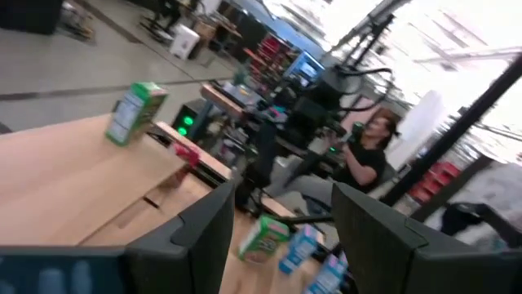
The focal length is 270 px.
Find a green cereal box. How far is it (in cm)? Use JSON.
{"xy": [269, 233], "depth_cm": 64.1}
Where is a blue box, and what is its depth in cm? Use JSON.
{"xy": [303, 242], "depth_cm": 69.1}
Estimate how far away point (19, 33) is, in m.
2.59
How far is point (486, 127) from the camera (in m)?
3.77
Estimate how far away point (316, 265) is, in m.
0.83
